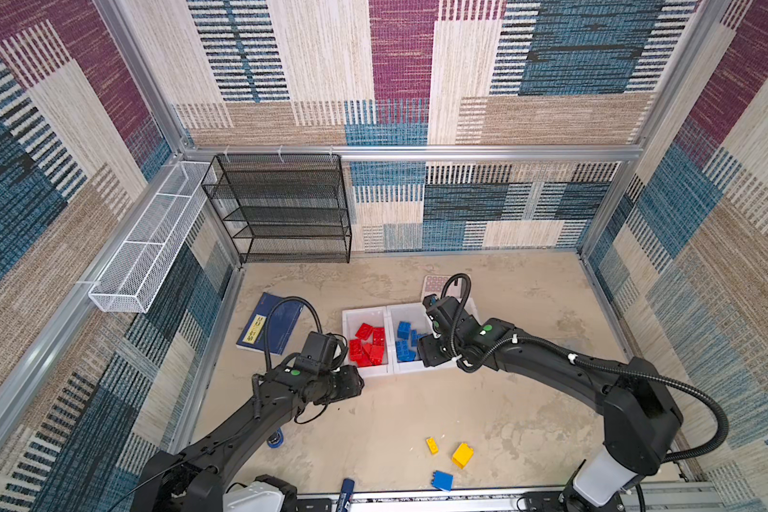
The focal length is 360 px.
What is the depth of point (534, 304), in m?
1.090
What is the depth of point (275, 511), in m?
0.626
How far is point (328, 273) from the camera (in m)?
1.182
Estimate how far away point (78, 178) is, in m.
0.654
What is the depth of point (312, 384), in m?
0.620
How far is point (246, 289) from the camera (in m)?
1.138
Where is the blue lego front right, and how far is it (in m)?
(441, 479), 0.795 m
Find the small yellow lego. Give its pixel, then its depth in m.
(432, 445), 0.825 m
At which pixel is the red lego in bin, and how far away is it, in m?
(363, 331), 1.009 m
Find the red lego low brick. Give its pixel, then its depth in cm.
(379, 340), 99.6 cm
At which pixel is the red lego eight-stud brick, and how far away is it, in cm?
(375, 354), 95.2 cm
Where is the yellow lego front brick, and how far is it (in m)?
(462, 456), 0.804 m
